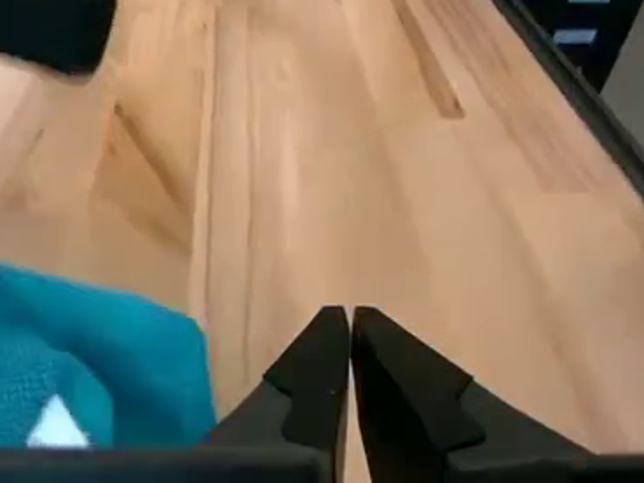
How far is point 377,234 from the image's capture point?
0.790 ft

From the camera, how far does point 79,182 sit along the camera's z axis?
10.02 inches

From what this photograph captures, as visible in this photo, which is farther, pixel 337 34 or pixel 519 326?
pixel 337 34

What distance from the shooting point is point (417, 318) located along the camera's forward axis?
0.695ft

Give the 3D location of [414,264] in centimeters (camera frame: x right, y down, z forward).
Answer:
(3.7, 0.9, 23.1)

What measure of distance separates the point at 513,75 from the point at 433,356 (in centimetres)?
29.7

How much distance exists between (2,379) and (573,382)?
18.0 cm

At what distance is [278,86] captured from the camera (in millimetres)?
318

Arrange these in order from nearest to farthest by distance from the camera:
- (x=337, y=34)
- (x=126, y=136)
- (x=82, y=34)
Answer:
(x=82, y=34)
(x=126, y=136)
(x=337, y=34)

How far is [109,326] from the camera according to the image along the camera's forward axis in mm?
171

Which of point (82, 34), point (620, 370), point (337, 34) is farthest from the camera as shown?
point (337, 34)

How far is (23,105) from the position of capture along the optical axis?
295 millimetres

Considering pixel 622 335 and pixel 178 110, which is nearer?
pixel 622 335

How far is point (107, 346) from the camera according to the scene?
0.169 metres

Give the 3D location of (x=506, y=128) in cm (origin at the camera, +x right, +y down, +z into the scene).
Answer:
(9.7, -6.0, 30.0)

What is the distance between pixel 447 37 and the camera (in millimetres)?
369

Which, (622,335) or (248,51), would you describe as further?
(248,51)

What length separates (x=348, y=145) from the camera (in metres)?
0.283

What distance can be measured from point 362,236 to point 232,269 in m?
0.056

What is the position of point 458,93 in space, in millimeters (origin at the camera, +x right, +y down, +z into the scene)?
(77, -84, 322)

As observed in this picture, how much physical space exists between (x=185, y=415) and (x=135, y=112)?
183 millimetres

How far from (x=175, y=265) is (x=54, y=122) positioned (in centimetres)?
12.4

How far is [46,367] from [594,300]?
19.4 cm
